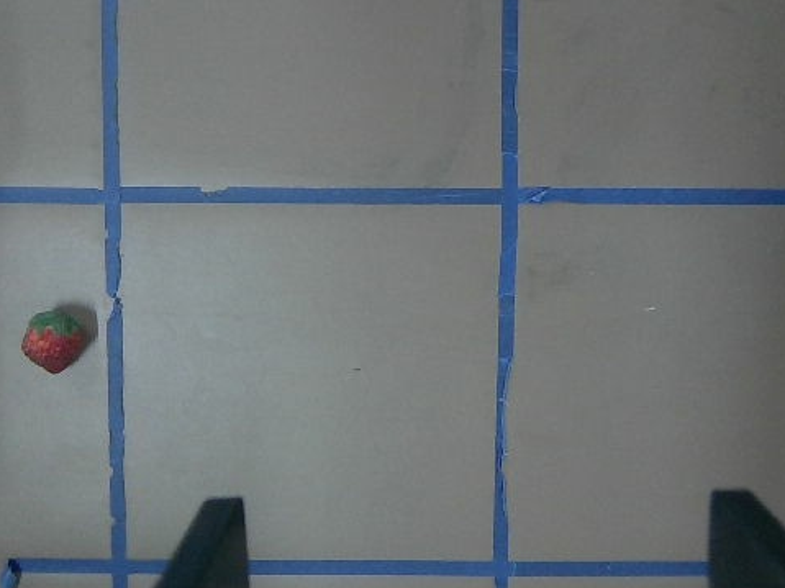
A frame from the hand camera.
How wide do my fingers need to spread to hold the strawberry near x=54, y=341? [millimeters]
About 34mm across.
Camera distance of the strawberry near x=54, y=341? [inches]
Its depth is about 17.5in.
